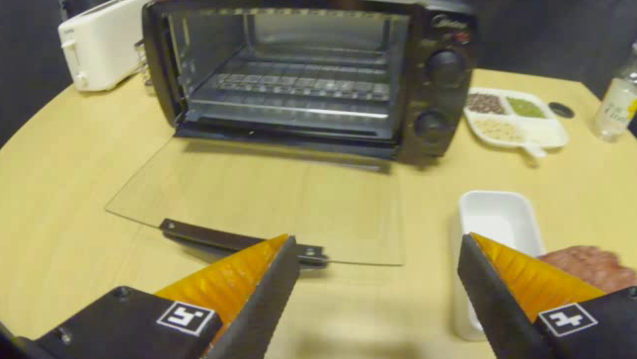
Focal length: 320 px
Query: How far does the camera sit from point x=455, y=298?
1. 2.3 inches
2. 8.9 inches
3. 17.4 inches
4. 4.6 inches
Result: 2.
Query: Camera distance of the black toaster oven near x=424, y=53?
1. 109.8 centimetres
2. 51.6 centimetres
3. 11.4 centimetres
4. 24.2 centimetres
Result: 4.
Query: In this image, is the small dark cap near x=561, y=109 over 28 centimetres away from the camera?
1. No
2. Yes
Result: 2.
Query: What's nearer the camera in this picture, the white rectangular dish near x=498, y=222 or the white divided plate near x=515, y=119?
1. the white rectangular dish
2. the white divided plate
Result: 1.
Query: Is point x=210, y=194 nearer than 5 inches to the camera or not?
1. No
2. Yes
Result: 1.
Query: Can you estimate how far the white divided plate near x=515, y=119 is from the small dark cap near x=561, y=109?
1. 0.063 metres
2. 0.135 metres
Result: 2.
